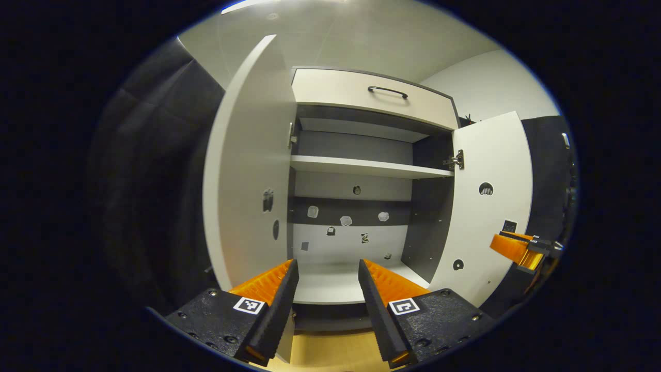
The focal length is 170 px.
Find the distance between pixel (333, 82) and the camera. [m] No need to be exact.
0.20 m
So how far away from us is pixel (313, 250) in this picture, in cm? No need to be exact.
35 cm
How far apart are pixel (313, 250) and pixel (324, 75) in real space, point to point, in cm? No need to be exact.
39 cm
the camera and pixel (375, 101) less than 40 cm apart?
yep
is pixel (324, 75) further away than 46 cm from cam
nope
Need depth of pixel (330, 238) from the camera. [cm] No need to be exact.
35 cm
